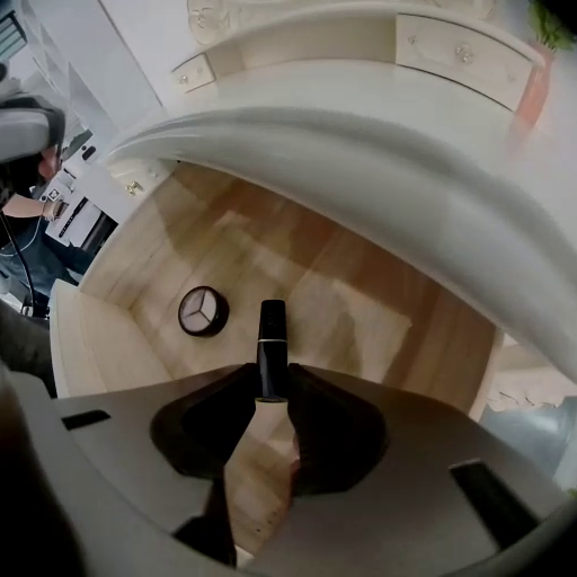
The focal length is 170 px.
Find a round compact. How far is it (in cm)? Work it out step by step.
Location: (203, 311)
Opposite edges: (203, 286), (203, 336)
Apparent span = 336 - 286 = 50 px
True span ≈ 4.7 cm
Depth = focal length · true span / apparent span = 170 · 4.7 / 50 = 16.0 cm
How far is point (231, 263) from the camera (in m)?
0.185
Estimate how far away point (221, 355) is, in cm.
14.8
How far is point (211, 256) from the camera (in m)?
0.195
